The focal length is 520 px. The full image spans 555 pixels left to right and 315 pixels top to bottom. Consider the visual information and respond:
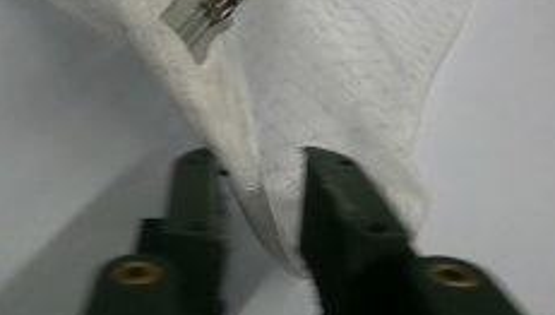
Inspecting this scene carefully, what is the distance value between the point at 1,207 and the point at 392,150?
0.332 feet

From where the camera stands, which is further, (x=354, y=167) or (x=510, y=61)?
(x=510, y=61)

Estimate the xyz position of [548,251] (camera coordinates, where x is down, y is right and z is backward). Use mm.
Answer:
(28, 81, -168)

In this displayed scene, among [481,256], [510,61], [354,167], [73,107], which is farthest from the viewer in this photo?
[510,61]

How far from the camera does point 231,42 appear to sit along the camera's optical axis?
5.69 inches

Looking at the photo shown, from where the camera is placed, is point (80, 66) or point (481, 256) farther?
point (481, 256)

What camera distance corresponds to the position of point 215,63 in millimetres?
130

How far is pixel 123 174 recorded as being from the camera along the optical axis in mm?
120

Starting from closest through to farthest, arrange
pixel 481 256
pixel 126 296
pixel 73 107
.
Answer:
pixel 126 296 < pixel 73 107 < pixel 481 256

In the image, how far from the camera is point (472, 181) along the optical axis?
0.549 feet

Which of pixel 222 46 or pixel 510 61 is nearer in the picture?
pixel 222 46

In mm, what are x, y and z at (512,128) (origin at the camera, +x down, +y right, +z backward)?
(-10, 79, -187)

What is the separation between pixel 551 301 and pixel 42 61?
0.155m

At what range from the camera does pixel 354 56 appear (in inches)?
6.49

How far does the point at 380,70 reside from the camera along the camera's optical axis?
0.550ft

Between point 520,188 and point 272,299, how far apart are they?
0.097 m

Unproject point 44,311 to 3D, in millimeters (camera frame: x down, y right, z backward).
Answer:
(31, -47, -100)

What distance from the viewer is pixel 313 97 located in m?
0.144

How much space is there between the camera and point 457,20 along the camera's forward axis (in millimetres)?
201

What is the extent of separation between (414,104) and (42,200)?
0.114 m

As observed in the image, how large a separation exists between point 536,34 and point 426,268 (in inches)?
7.11

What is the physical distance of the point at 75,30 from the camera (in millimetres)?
121
